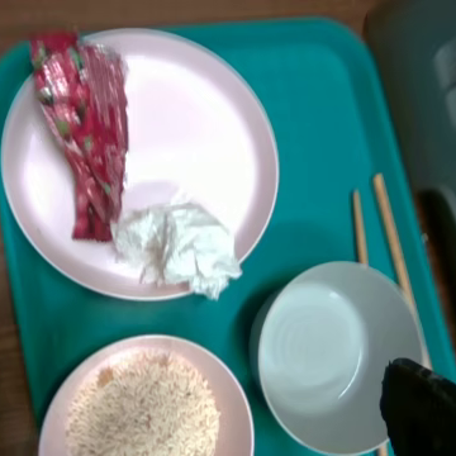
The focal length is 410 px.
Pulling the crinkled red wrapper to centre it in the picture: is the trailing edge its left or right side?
left
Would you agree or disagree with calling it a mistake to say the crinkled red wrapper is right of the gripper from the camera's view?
agree
